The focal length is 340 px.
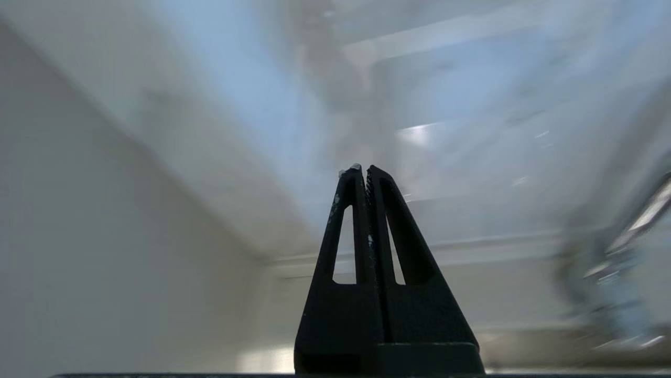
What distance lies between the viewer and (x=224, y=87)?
27.0 cm

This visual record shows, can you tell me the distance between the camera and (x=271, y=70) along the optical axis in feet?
0.836

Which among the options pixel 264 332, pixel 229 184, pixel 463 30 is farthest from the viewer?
pixel 264 332

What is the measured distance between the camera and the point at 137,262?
33.6 centimetres

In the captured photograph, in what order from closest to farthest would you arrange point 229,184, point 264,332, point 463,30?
point 463,30 → point 229,184 → point 264,332

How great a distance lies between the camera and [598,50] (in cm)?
22.7

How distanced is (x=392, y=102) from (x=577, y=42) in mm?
129

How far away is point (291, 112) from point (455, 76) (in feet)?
0.435

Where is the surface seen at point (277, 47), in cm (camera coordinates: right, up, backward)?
(-4.2, 10.4, -24.0)

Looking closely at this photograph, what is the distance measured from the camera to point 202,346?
39.4 cm

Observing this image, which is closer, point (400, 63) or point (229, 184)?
point (400, 63)

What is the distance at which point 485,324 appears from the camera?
1.436ft

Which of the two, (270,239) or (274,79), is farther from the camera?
(270,239)

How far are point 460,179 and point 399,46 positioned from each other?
6.52 inches

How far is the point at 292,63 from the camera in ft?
0.817

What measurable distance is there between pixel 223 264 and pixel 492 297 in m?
0.367

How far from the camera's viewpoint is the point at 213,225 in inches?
17.64

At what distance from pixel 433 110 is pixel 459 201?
0.458ft

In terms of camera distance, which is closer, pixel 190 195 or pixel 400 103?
pixel 400 103

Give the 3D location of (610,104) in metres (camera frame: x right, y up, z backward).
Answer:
(0.212, 0.069, -0.259)

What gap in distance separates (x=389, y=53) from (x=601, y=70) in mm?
151

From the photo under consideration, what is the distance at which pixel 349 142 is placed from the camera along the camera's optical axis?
1.024ft

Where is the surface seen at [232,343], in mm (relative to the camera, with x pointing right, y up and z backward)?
(-140, -201, -451)
